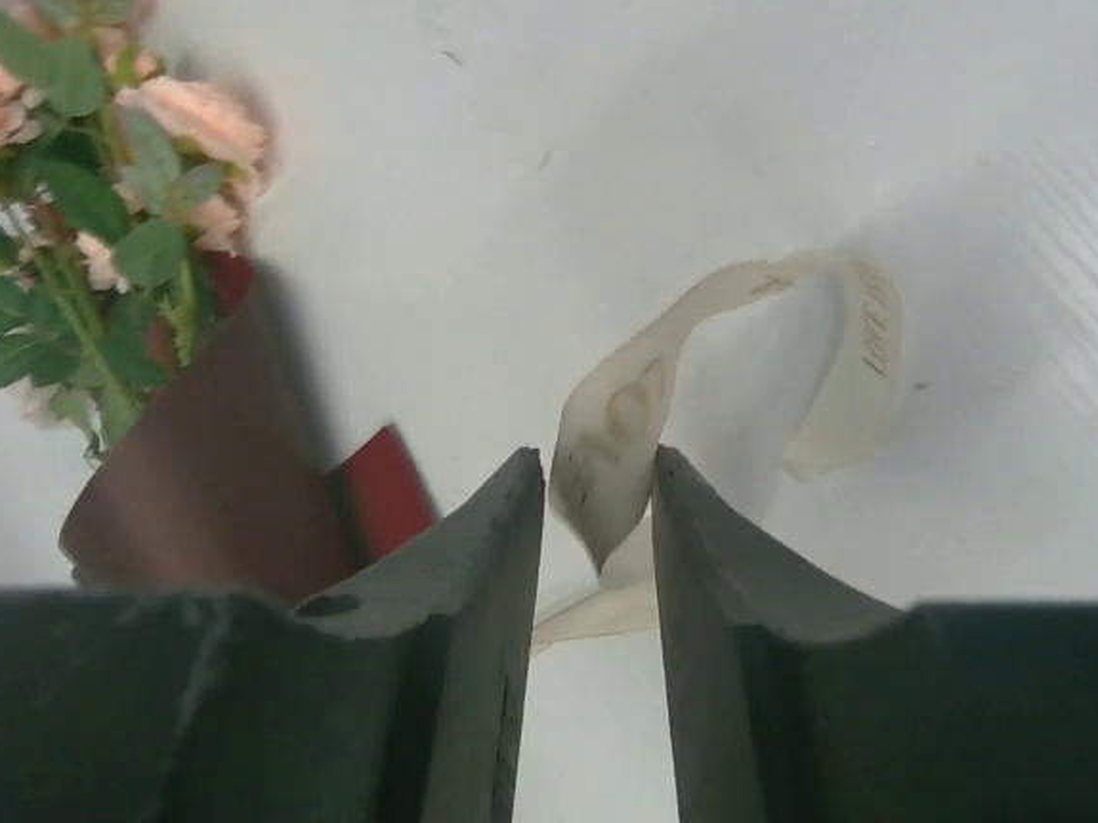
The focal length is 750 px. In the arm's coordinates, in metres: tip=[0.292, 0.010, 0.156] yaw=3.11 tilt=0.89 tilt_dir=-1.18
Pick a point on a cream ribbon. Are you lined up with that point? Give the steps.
Cream ribbon: pixel (613, 417)
Going straight down, the gripper lands at: (595, 462)
Gap right in the picture ≈ 0.006 m
Gap up in the picture ≈ 0.010 m
Picture right, in the arm's axes = (cos(yaw), sin(yaw)) = (cos(3.11), sin(3.11)) = (-1.000, 0.032)
Picture up, in the arm's axes = (-sin(yaw), cos(yaw)) = (-0.032, -1.000)
Move = gap right × picture right + gap up × picture up = 0.006 × (-1.000, 0.032) + 0.010 × (-0.032, -1.000) = (-0.006, -0.010) m
Goal = tip + move = (0.292, 0.010) + (-0.006, -0.010) = (0.286, 0.000) m
Distance to move = √((-0.006)² + (-0.010)²) = 0.012 m
Lined up (within 0.02 m)? 0.012 < 0.02, so yes
